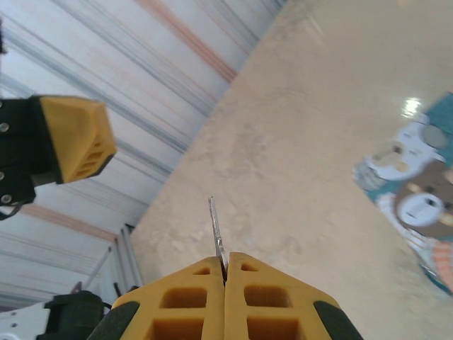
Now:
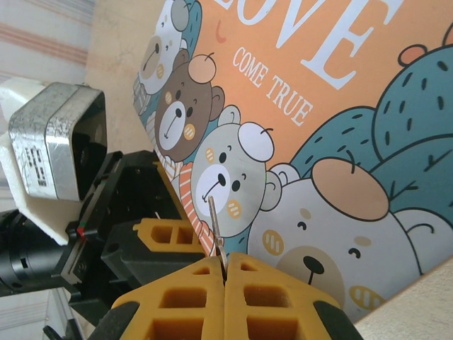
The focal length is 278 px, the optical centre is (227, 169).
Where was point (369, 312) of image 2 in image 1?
out of view
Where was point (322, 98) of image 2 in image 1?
out of view
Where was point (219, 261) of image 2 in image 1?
on the gripper
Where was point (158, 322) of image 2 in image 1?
on the gripper
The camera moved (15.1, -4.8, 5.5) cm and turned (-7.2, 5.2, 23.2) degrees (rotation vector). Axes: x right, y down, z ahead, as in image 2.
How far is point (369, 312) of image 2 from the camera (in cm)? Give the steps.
In image 1: out of view, so can't triangulate
Estimated depth ≈ 6.3 cm
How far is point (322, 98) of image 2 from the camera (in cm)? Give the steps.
In image 1: out of view, so can't triangulate
Estimated depth ≈ 7.5 cm
